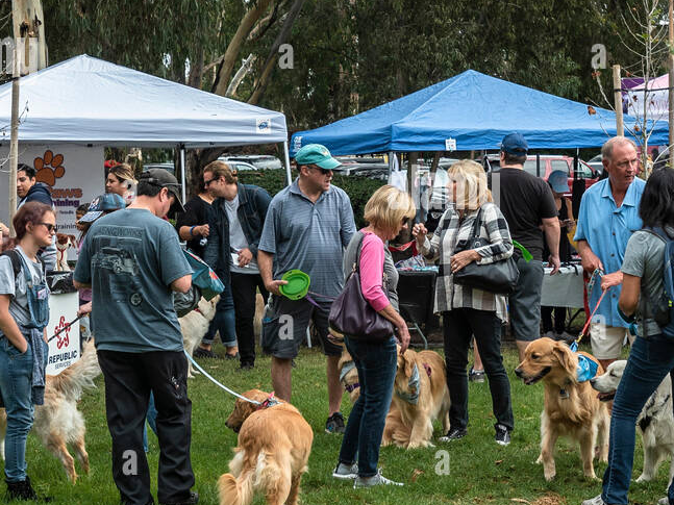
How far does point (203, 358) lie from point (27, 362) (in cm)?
555

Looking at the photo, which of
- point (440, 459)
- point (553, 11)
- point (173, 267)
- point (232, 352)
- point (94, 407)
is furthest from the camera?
point (553, 11)

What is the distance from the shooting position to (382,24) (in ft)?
96.7

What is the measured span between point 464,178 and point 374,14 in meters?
22.8

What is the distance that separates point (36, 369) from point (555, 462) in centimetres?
314

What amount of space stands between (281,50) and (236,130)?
12902 millimetres

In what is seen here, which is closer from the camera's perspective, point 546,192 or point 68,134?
point 546,192

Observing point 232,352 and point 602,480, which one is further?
point 232,352

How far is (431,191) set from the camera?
19.1 meters

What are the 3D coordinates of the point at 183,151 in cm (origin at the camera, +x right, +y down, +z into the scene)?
(-215, -143, 1723)

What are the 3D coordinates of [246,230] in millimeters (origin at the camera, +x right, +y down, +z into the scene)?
(-840, -205, 11337)

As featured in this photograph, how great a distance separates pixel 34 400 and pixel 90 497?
623mm

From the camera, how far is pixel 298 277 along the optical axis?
24.8ft

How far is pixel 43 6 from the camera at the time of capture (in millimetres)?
22510

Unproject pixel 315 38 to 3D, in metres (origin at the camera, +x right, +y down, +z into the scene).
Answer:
(-0.56, -5.56, 31.22)

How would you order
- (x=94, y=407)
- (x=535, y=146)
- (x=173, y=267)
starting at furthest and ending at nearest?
(x=535, y=146), (x=94, y=407), (x=173, y=267)

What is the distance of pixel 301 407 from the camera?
30.1ft

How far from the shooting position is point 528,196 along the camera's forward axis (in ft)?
31.7

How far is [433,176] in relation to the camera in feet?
64.9

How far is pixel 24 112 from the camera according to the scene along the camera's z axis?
42.1ft

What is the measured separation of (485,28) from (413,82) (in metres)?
2.33

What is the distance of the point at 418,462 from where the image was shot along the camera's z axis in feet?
24.7

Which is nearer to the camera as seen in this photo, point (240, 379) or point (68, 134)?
point (240, 379)
